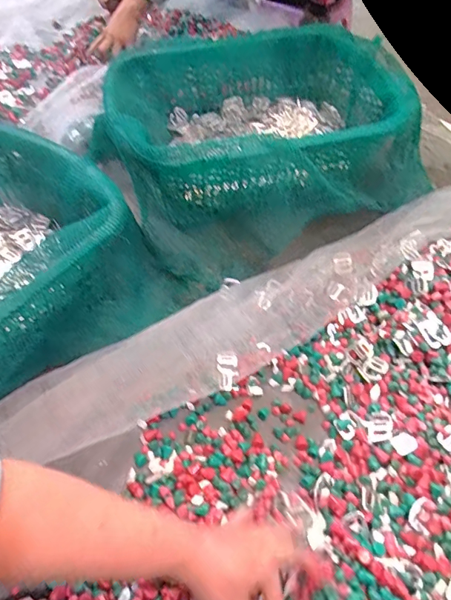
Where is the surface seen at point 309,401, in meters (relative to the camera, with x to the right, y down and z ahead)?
(0.108, 0.130, 0.564)

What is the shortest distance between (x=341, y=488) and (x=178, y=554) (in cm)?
23.4

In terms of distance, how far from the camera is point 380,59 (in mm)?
756

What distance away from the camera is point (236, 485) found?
496 mm

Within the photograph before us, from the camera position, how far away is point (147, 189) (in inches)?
26.56

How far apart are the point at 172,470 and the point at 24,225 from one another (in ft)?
1.45

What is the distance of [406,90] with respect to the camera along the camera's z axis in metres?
0.72

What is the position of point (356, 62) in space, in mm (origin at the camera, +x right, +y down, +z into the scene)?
(237, -430, 798)

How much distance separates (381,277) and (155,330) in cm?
32.6

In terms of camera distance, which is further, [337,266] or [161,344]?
[337,266]

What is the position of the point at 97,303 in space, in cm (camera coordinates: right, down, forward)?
(-16.5, 0.4, 57.0)

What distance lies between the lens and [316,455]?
1.722ft

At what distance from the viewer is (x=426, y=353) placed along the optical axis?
0.54m

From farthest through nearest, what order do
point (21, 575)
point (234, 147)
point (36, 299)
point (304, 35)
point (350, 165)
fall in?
point (304, 35) > point (350, 165) > point (234, 147) > point (36, 299) > point (21, 575)

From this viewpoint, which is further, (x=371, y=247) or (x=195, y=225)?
(x=195, y=225)

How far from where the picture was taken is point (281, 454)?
0.52 m

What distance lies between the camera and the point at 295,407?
56.3cm

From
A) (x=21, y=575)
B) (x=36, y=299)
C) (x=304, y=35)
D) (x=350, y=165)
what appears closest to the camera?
(x=21, y=575)

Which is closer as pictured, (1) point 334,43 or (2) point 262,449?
(2) point 262,449

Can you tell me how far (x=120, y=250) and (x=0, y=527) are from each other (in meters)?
0.38

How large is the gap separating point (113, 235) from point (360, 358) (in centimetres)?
35.4

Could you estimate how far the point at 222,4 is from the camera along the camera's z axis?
4.425 ft
